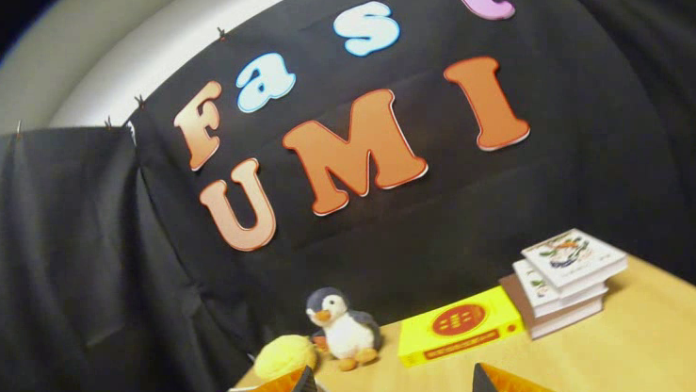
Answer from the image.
The estimated depth of the yellow flat box at pixel (x=459, y=325) from the camera is 55.1 cm.
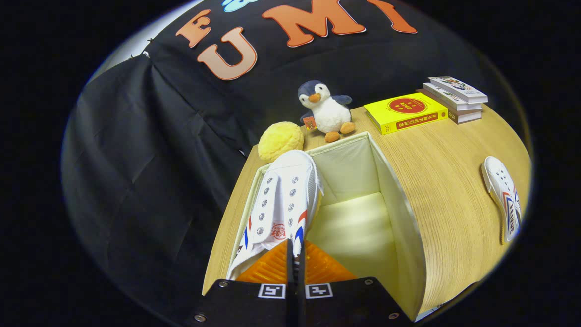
The estimated depth of pixel (x=328, y=141) from the camera is 52.8 cm.
